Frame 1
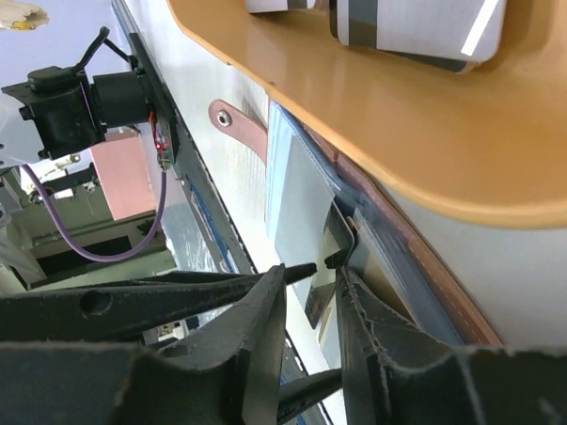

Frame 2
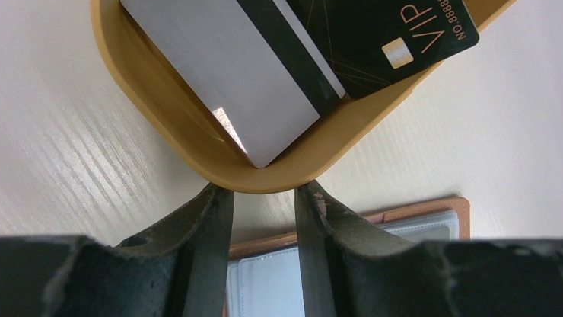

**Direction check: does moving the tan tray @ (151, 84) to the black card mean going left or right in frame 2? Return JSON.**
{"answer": "right"}

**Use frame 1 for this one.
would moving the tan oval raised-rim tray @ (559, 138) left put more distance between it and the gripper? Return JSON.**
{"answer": false}

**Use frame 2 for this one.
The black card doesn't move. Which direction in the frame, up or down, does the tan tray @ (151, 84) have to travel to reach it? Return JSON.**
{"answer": "up"}

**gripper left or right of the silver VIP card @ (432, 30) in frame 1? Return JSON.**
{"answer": "left"}

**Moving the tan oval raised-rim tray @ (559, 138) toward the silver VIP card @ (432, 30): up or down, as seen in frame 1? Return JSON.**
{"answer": "up"}

